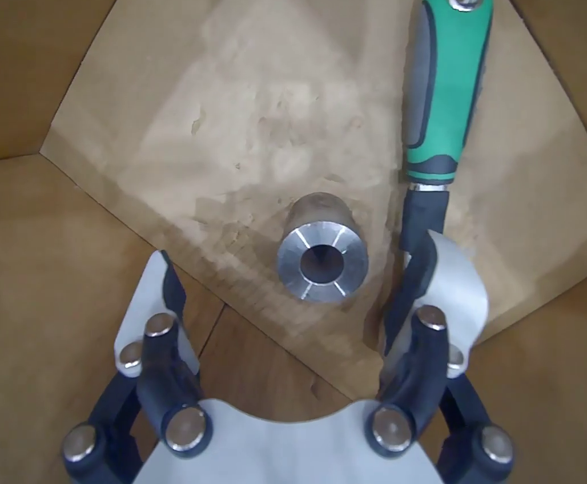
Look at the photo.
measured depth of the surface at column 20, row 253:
4.7 inches
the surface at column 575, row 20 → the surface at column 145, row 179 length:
8.2 inches
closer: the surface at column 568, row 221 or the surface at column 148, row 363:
the surface at column 148, row 363
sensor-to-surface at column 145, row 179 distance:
6.1 inches
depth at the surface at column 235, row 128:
5.5 inches
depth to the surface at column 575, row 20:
3.3 inches
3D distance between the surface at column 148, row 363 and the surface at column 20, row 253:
3.8 inches
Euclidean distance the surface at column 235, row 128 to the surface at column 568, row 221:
7.7 inches
